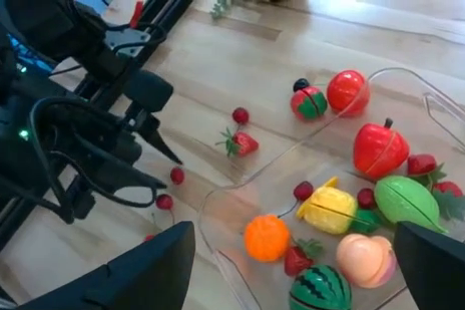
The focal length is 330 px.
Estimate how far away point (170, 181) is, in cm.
45.8
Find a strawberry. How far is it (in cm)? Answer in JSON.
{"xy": [302, 254], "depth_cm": 35.0}
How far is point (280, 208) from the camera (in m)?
0.403
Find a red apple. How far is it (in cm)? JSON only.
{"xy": [382, 149], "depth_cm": 34.7}
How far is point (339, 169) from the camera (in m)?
0.403
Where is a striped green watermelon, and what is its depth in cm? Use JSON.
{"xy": [320, 299], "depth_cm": 29.7}
